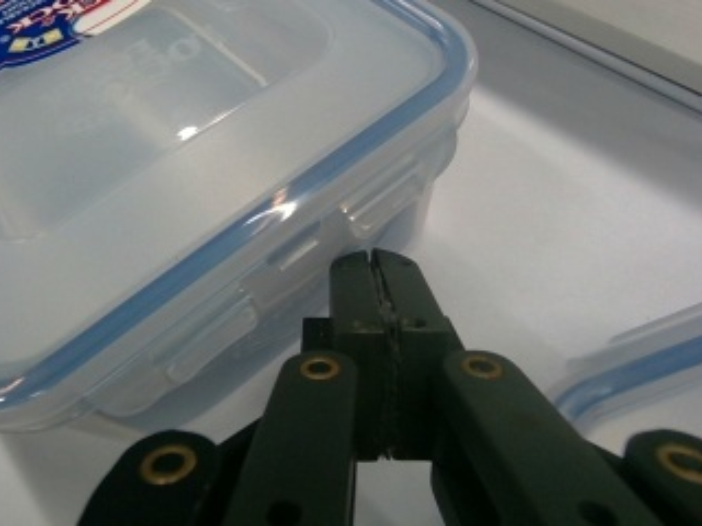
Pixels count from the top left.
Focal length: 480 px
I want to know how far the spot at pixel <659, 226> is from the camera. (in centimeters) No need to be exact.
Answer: Around 16 cm.
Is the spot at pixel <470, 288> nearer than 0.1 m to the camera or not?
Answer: No.
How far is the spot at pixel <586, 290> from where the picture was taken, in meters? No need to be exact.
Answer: Around 0.15 m.
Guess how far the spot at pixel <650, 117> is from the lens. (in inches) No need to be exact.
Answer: Around 7 in.
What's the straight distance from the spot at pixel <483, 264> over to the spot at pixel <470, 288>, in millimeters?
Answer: Around 10 mm.
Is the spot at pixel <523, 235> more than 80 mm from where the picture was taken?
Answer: Yes.
